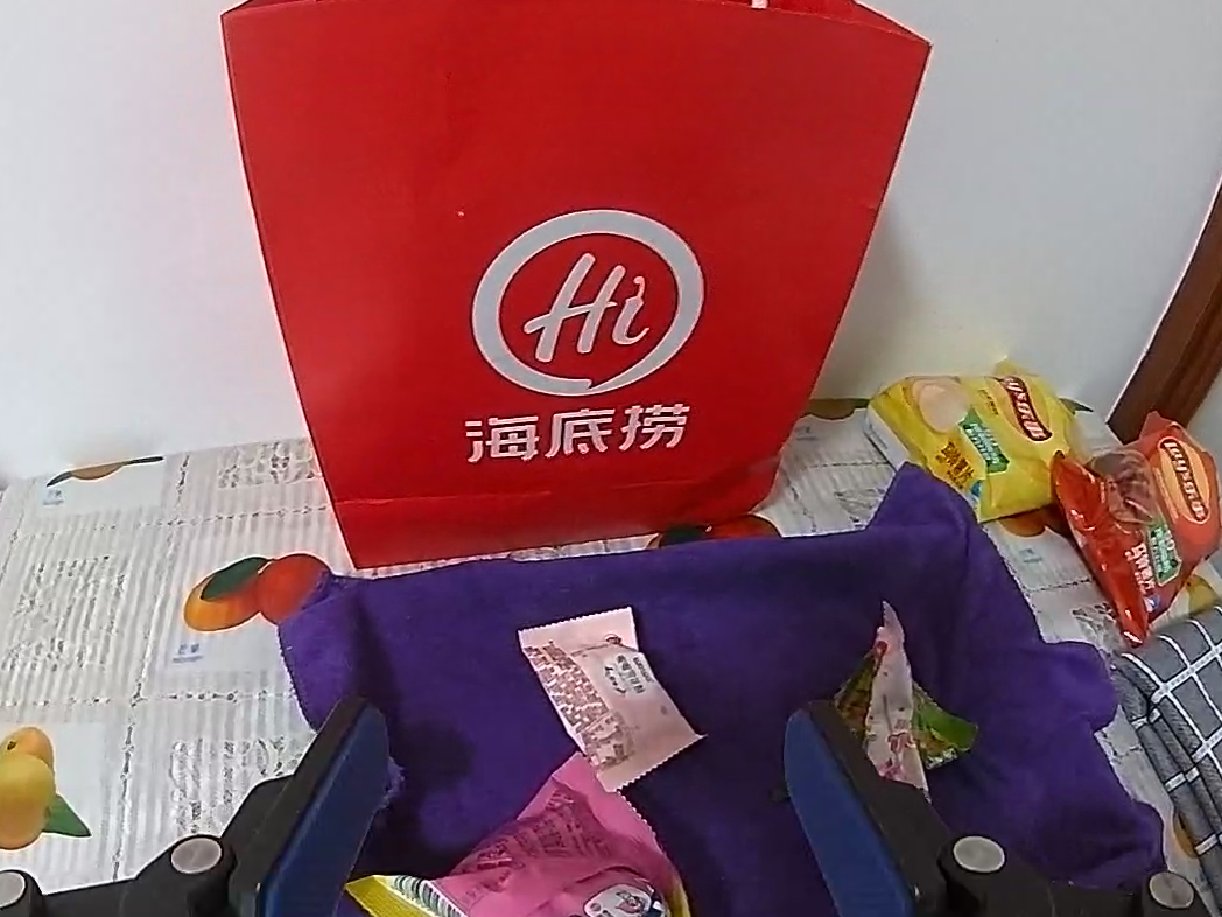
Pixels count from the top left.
Q: Which is farther out, the red paper bag @ (576, 243) or the yellow chip bag @ (978, 441)?
A: The yellow chip bag, it's more distant.
Q: Of the two, the pink-and-yellow snack pack @ (564, 908) and the red-orange chip bag @ (1147, 523), which one is farther back?
A: The red-orange chip bag is further away.
Q: Exceeds 32 mm in width: the small pink sachet @ (605, 692)?
A: Yes
Q: Depth to the small pink sachet @ (605, 692), please. No need to be exact.
A: 288 mm from the camera.
